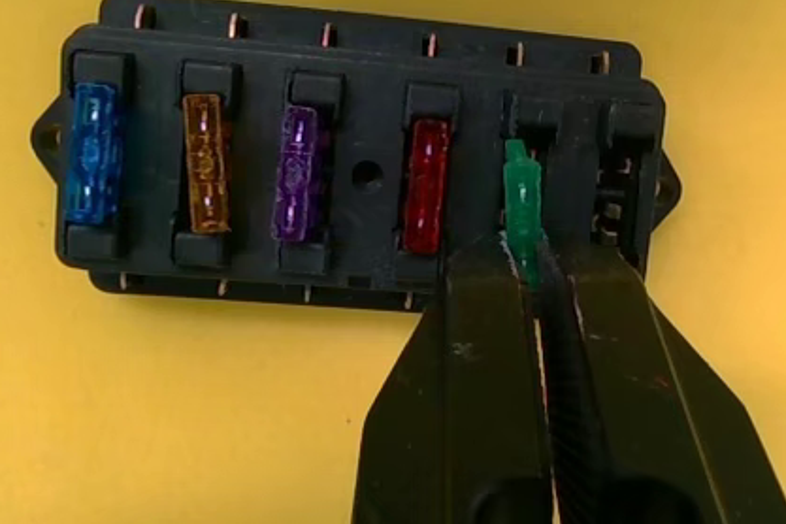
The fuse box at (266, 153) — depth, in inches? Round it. 4 in
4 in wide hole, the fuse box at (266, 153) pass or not yes
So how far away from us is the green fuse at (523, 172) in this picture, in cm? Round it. 11 cm
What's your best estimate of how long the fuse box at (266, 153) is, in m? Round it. 0.11 m
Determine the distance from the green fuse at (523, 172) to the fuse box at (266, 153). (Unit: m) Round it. 0.04 m
